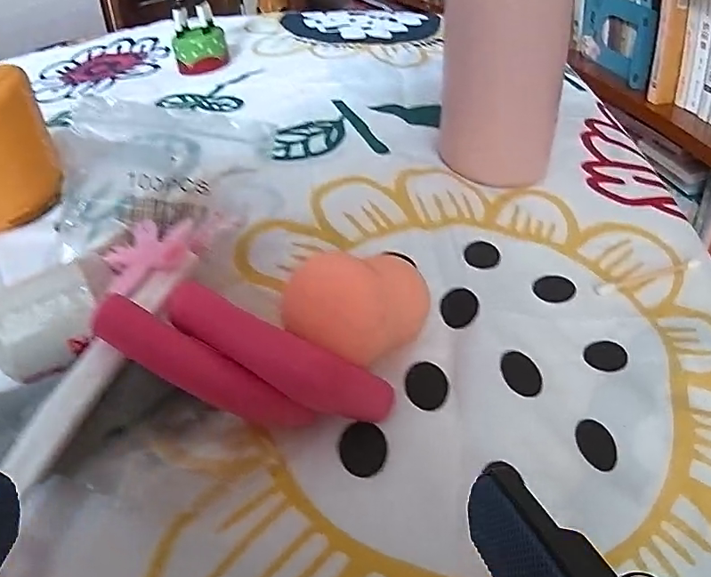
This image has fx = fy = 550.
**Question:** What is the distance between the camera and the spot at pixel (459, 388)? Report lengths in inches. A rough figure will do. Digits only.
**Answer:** 7

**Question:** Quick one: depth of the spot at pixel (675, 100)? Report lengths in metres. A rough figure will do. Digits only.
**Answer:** 0.72

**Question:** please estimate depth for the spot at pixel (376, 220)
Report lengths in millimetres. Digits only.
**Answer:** 255

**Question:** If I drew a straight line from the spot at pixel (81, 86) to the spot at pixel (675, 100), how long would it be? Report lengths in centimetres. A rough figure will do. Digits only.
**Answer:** 82

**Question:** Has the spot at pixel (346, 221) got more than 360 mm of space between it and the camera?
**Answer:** No

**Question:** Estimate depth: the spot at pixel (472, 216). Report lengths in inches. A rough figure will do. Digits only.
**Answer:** 10

